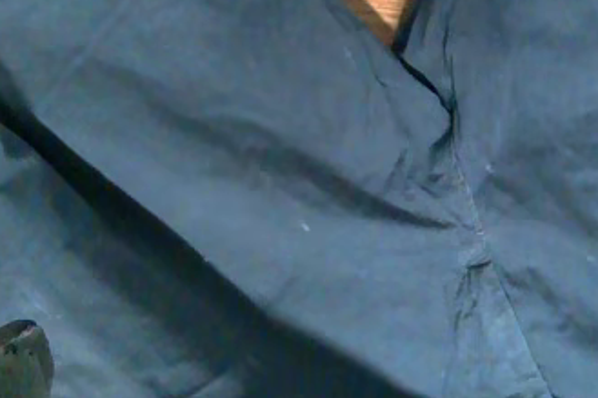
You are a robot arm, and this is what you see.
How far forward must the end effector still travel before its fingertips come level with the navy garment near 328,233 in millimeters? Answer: 181 mm.
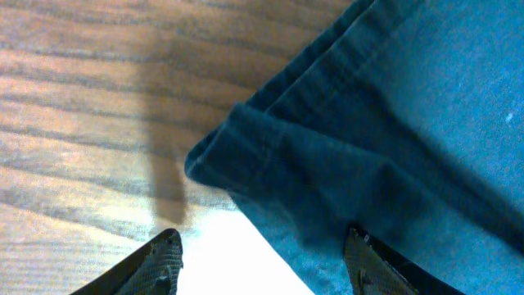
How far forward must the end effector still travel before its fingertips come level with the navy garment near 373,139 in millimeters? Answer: 20 mm.
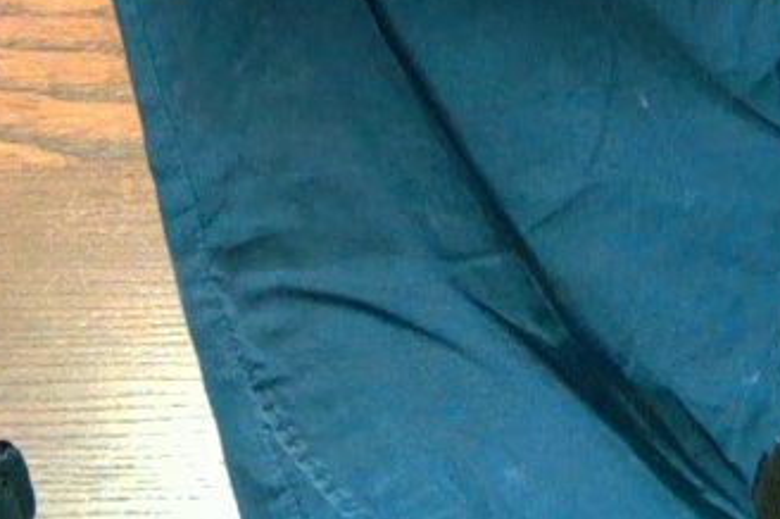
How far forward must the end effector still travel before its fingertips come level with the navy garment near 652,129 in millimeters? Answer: 196 mm.
